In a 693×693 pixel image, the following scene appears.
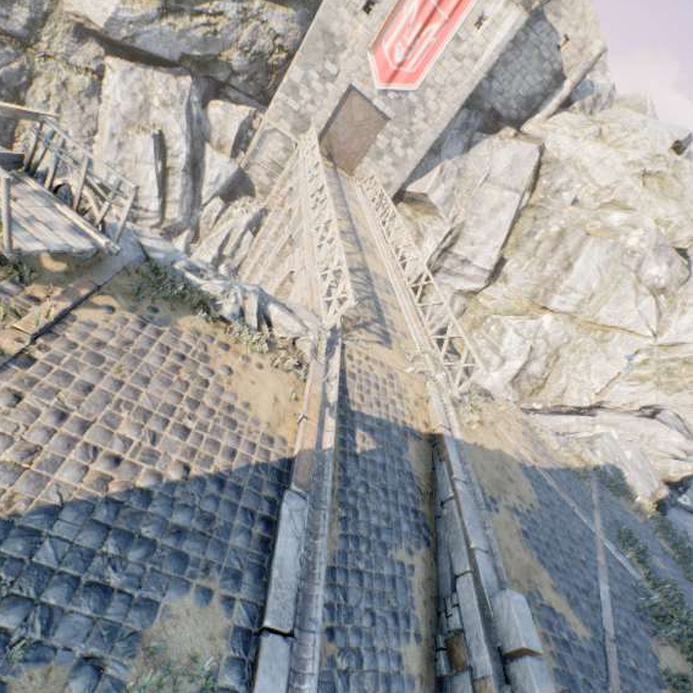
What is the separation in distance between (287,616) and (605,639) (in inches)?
279

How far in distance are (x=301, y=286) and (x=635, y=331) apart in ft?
66.2

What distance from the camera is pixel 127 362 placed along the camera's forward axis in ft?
18.0

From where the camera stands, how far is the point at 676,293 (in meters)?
22.5

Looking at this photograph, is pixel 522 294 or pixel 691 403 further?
pixel 522 294

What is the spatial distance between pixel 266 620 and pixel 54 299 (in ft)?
16.2

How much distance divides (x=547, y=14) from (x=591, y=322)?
1842cm

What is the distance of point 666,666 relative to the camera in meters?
8.39

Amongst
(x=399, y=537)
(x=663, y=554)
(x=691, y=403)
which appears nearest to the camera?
(x=399, y=537)

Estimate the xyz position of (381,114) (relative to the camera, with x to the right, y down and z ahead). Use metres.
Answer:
(2.03, -13.62, 22.42)

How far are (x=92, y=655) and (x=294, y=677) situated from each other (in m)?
1.96

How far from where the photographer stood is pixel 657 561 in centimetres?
1181

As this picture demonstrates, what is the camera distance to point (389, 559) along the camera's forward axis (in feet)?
22.7

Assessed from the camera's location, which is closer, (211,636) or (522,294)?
(211,636)

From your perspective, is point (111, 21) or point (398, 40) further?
point (398, 40)

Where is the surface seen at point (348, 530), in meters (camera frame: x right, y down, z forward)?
(0.03, 3.11, 6.73)

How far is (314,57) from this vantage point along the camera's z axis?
66.1 ft

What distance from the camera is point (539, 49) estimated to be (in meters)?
23.5

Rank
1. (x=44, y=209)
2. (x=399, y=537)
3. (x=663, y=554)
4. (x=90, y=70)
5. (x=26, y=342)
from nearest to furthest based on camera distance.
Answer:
(x=26, y=342)
(x=44, y=209)
(x=399, y=537)
(x=663, y=554)
(x=90, y=70)

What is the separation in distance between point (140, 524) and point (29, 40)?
78.9 feet

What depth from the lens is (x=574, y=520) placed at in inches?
411

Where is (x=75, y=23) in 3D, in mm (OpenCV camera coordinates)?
(-13092, -15574, 18335)

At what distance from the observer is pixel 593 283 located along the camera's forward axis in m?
23.3
